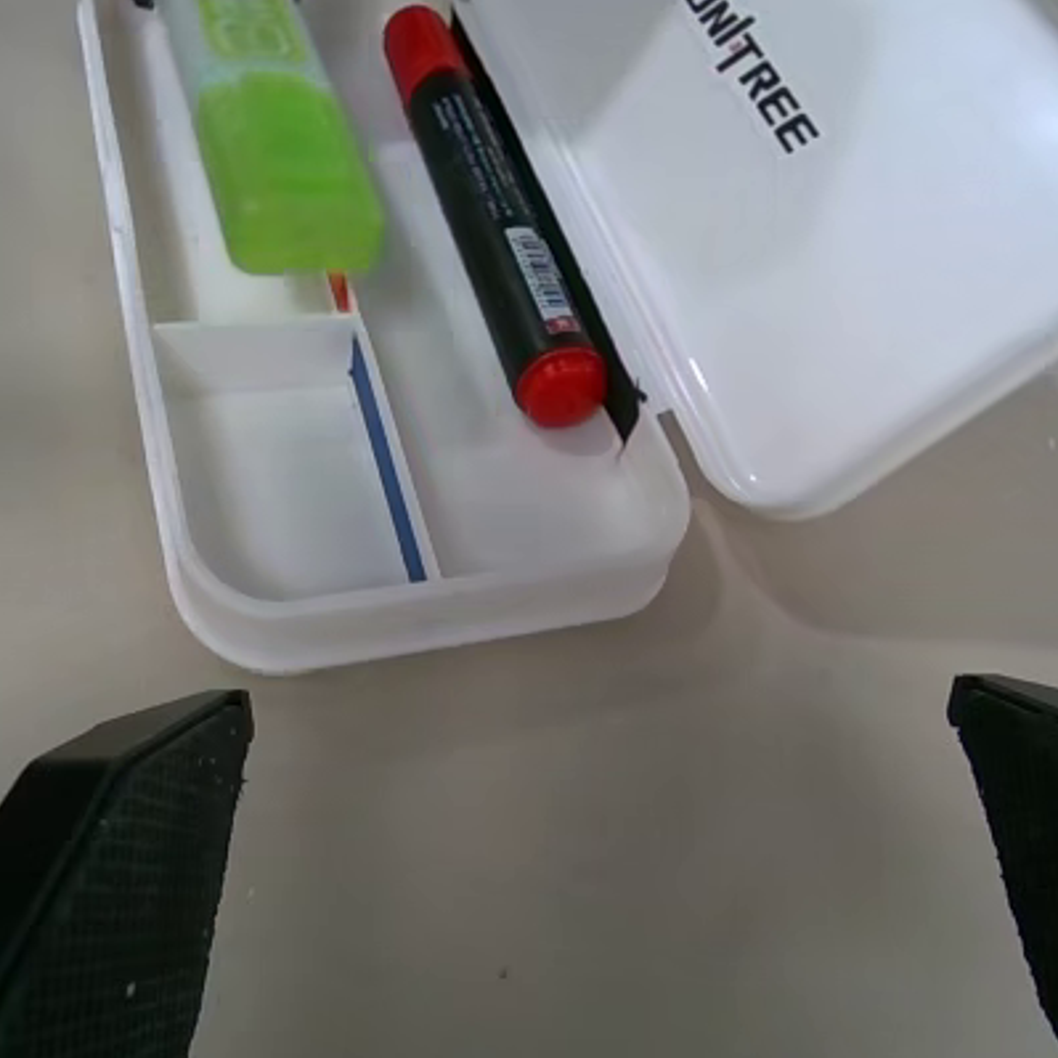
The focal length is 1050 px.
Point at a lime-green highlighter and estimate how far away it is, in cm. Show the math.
Location: (300, 210)
Edge pixels: (201, 148), (342, 109)
Apparent size = √((342 − 201)² + (148 − 109)²) = 146 px
Physical size ≈ 2.8 cm
Distance = focal length × physical size / apparent size = 1050 × 2.8 / 146 = 20.1 cm
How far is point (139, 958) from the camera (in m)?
0.073
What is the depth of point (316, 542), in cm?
17.8
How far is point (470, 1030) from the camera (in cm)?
13.3
